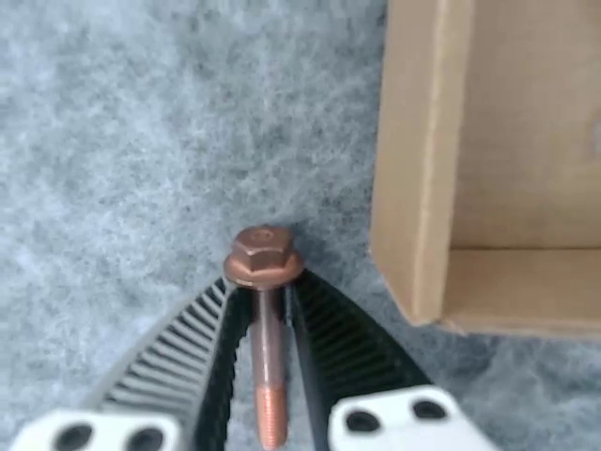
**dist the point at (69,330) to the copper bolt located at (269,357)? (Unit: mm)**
56 mm.

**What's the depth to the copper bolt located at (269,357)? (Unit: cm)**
11.5 cm.

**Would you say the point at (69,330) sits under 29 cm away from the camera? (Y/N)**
Y.

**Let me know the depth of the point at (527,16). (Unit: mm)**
96 mm.

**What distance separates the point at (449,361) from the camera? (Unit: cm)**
12.4 cm.

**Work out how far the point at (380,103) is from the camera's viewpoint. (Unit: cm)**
10.0 cm.

